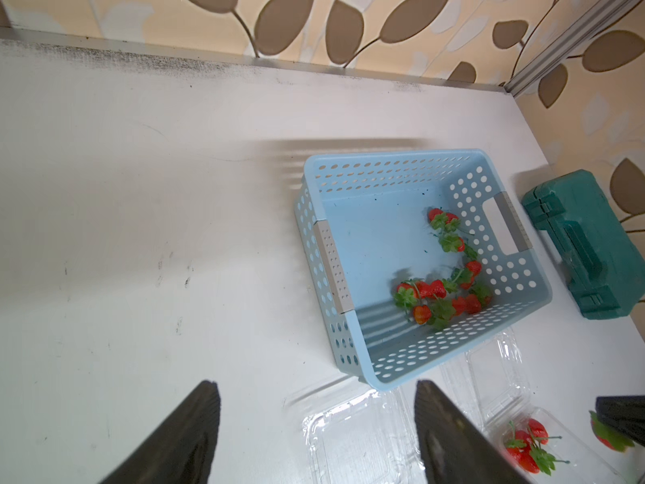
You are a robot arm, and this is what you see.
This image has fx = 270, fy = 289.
the spot at 149,203 observed depth = 27.6 cm
distance to the spot at 269,103 minus distance to the spot at 88,393 = 16.4 cm
the spot at 260,278 camera distance = 29.5 cm
distance from camera to the spot at 15,225 = 22.9 cm
distance between the spot at 66,242 and the spot at 260,278 = 17.6 cm
the spot at 399,259 depth from viewpoint = 37.2 cm
